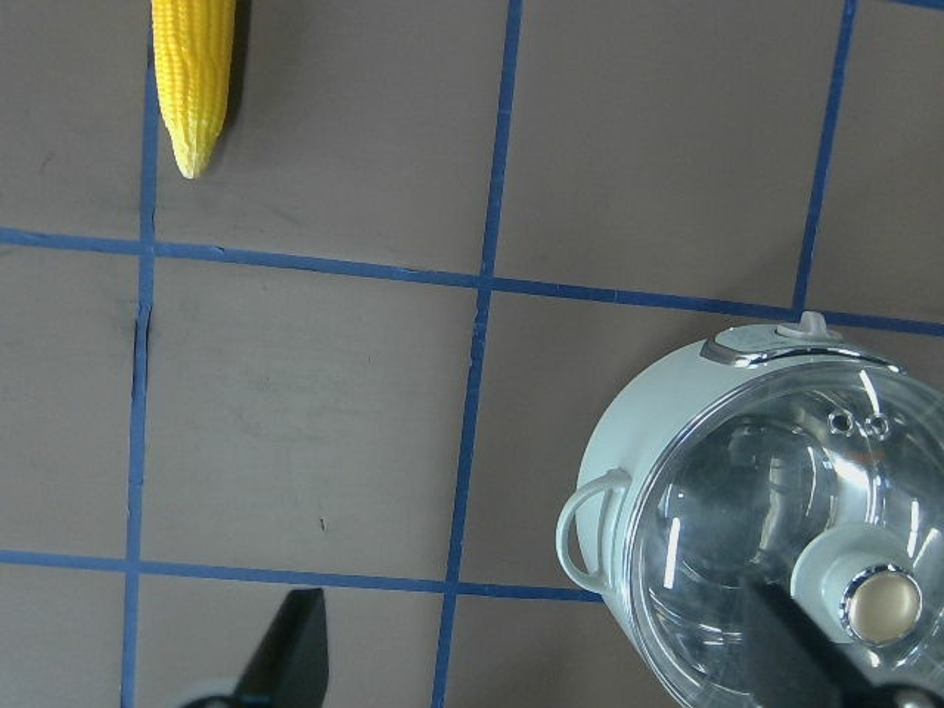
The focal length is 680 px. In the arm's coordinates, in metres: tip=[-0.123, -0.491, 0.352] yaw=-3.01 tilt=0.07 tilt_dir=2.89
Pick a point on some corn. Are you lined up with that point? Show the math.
Corn: pixel (192, 28)
Spot straight below the gripper: (460, 371)
Error right in the picture ≈ -0.165 m
Error up in the picture ≈ 0.227 m
Picture right, in the arm's axes = (cos(yaw), sin(yaw)) = (cos(-3.01), sin(-3.01)) = (-0.991, -0.131)
Picture up, in the arm's axes = (-sin(yaw), cos(yaw)) = (0.131, -0.991)
Move = error right · picture right + error up · picture up = -0.165 · (-0.991, -0.131) + 0.227 · (0.131, -0.991) = (0.193, -0.203) m
New position = tip + move = (-0.123, -0.491) + (0.193, -0.203) = (0.070, -0.694) m
Distance to move = √(0.193² + (-0.203)²) = 0.280 m
Lined up (within 0.02 m)? 0.280 ≥ 0.02, so no
